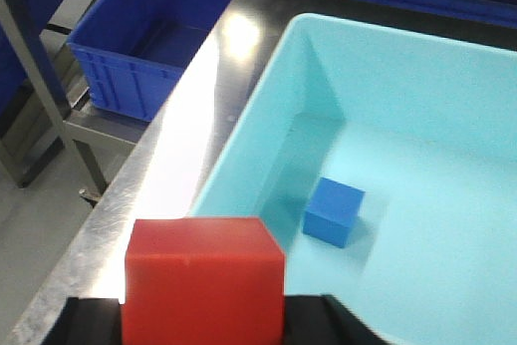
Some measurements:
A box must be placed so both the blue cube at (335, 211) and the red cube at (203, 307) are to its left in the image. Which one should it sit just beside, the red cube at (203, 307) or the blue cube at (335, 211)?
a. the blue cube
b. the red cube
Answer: a. the blue cube
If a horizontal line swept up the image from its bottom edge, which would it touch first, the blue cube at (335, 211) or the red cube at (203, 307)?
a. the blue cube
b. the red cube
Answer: b. the red cube
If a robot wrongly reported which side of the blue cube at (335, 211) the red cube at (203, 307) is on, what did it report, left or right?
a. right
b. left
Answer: a. right
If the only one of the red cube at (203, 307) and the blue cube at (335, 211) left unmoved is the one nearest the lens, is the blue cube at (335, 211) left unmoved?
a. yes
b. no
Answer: b. no
